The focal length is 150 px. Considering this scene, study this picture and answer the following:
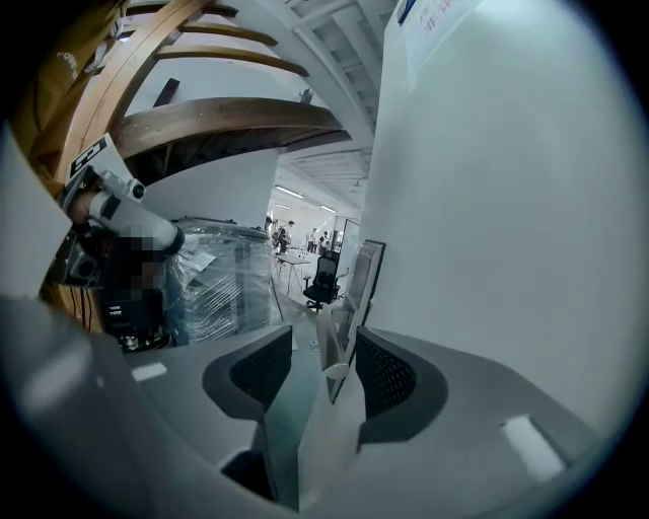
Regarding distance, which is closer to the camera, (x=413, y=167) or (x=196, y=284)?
(x=413, y=167)

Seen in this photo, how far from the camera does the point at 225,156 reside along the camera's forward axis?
156.8cm

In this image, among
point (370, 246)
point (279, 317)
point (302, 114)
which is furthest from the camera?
point (279, 317)

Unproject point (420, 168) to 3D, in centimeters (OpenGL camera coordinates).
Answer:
(10.4, 9.4, -13.7)

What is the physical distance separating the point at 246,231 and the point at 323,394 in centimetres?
91.3

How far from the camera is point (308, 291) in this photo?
271.4 cm

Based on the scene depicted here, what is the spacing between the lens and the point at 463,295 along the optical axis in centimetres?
7.6

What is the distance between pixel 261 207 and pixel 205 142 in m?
1.628

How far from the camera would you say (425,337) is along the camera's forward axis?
0.326 ft

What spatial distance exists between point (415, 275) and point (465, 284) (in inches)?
2.09

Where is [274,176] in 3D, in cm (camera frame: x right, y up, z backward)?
(-87.0, 135.5, -241.5)

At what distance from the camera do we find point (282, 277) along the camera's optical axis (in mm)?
3646

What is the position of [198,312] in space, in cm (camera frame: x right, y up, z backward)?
(-68.2, -31.3, -65.8)

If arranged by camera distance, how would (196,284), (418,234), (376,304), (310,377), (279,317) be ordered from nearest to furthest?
(418,234) < (376,304) < (196,284) < (310,377) < (279,317)

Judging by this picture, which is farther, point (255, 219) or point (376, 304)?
point (255, 219)

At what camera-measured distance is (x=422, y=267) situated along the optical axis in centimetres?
12.2

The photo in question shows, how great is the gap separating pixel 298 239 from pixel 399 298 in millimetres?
4273

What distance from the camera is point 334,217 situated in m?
4.380

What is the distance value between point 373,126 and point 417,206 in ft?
6.550

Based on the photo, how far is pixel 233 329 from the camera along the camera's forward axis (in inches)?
33.61

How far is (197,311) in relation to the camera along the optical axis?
0.654 meters

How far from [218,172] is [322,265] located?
7.325ft
